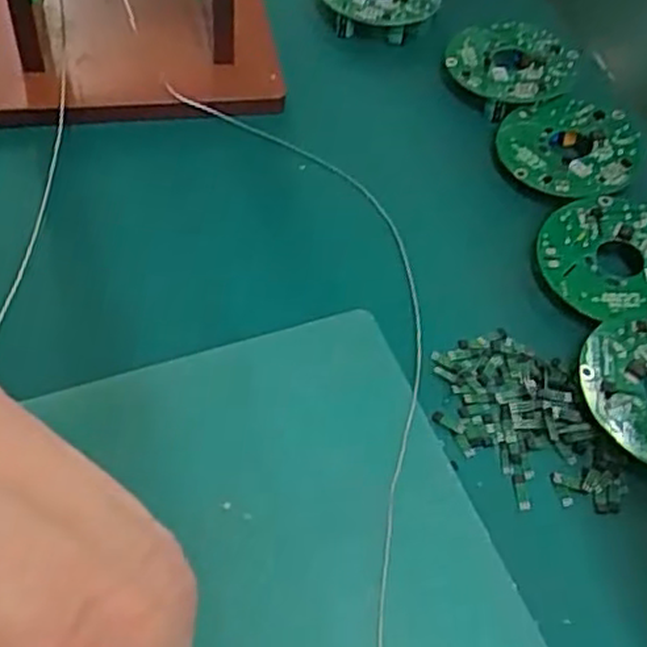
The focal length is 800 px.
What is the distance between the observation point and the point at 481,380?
29.7cm

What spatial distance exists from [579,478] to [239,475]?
0.117 m

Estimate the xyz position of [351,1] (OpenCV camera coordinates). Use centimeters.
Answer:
(1.4, -16.3, 40.2)

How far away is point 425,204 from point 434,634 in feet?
0.605

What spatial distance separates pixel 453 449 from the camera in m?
0.280

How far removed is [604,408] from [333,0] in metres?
0.256

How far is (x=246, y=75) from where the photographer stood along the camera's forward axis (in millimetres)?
373

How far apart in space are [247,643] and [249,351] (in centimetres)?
9.8

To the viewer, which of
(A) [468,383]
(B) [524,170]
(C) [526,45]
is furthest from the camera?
(C) [526,45]

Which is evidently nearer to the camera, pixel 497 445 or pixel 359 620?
pixel 359 620

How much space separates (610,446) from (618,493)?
17mm

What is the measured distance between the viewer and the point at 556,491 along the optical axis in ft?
0.902

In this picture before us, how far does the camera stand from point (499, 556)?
10.02 inches

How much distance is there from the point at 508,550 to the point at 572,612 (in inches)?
1.04

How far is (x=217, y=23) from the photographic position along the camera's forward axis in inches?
14.62

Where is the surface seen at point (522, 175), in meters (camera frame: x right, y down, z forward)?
(0.088, -0.066, 0.351)

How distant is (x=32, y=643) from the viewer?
60 mm

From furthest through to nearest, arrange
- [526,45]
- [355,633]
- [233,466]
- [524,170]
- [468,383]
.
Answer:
[526,45] > [524,170] > [468,383] > [233,466] > [355,633]

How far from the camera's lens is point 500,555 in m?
0.255

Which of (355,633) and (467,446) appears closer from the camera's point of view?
(355,633)

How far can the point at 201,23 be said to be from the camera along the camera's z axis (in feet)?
1.240

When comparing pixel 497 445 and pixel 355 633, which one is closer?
pixel 355 633

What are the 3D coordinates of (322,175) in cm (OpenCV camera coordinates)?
(0.0, -6.6, 35.5)
